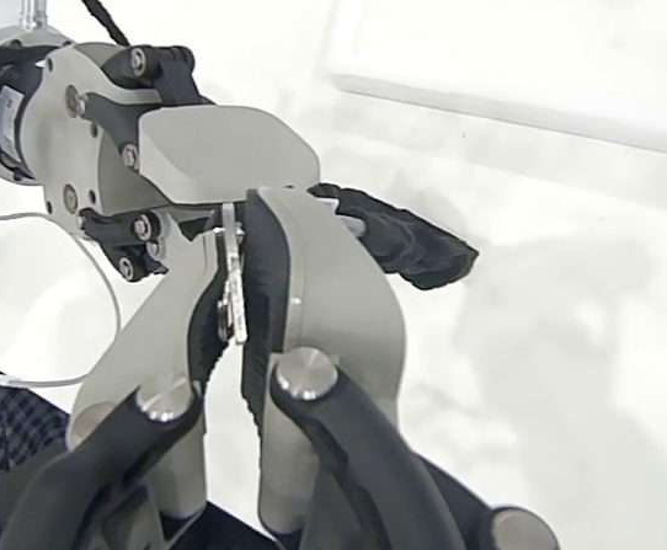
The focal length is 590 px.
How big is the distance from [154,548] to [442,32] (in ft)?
1.289

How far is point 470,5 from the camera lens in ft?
1.310

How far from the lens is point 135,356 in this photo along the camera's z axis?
0.096 m

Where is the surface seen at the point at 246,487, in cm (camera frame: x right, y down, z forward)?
(-7.3, 17.2, 47.5)

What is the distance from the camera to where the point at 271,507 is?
0.096 metres

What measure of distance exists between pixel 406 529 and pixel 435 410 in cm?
36.9

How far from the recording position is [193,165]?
16.0 centimetres

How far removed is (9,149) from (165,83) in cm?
9.6

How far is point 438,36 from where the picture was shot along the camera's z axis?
405mm

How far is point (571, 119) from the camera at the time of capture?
1.249 feet

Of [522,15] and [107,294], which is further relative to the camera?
[107,294]

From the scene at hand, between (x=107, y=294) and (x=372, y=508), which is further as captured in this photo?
(x=107, y=294)

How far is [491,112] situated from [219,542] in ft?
2.376

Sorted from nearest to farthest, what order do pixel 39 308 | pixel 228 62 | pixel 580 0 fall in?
pixel 580 0 < pixel 228 62 < pixel 39 308

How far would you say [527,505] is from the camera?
0.403 m

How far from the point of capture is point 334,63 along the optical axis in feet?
1.394

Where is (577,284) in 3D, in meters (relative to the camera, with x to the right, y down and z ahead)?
(0.154, 0.007, 0.399)

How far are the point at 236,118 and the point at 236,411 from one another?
0.341m

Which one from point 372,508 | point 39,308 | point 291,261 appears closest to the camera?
point 372,508

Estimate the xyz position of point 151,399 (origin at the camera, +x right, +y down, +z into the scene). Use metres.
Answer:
(-0.027, 0.019, 0.085)

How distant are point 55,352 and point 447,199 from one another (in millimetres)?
400

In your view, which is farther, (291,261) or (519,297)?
(519,297)

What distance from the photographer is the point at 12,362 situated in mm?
577
